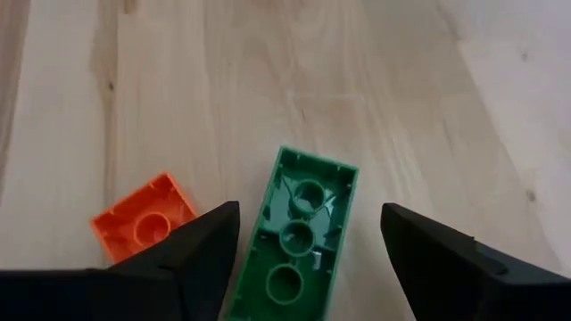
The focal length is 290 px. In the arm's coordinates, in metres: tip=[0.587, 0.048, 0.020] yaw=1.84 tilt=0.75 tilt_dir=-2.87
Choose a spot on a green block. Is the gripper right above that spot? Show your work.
Green block: at (294, 235)
Where the gripper would land: (313, 210)
Offset right in the picture ≈ -0.008 m
Offset up in the picture ≈ -0.009 m
Picture right, in the arm's axes = (cos(yaw), sin(yaw)) = (cos(1.84), sin(1.84)) = (-0.266, 0.964)
Picture up, in the arm's axes = (-sin(yaw), cos(yaw)) = (-0.964, -0.266)
Move = offset right · picture right + offset up · picture up = -0.008 · (-0.266, 0.964) + (-0.009) · (-0.964, -0.266) = (0.011, -0.005) m
New position = tip + move = (0.587, 0.048) + (0.011, -0.005) = (0.598, 0.043) m
Distance to move = √(0.011² + (-0.005)²) = 0.012 m
Lined up (within 0.02 m)? 0.012 < 0.02, so yes
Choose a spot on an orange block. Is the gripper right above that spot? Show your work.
Orange block: at (144, 218)
Where the gripper would land: (313, 210)
Offset right in the picture ≈ -0.061 m
Offset up in the picture ≈ -0.005 m
Picture right, in the arm's axes = (cos(yaw), sin(yaw)) = (cos(1.84), sin(1.84)) = (-0.266, 0.964)
Picture up, in the arm's axes = (-sin(yaw), cos(yaw)) = (-0.964, -0.266)
Move = offset right · picture right + offset up · picture up = -0.061 · (-0.266, 0.964) + (-0.005) · (-0.964, -0.266) = (0.021, -0.057) m
New position = tip + move = (0.587, 0.048) + (0.021, -0.057) = (0.608, -0.009) m
Distance to move = √(0.021² + (-0.057)²) = 0.061 m
Lined up (within 0.02 m)? 0.061 ≥ 0.02, so no
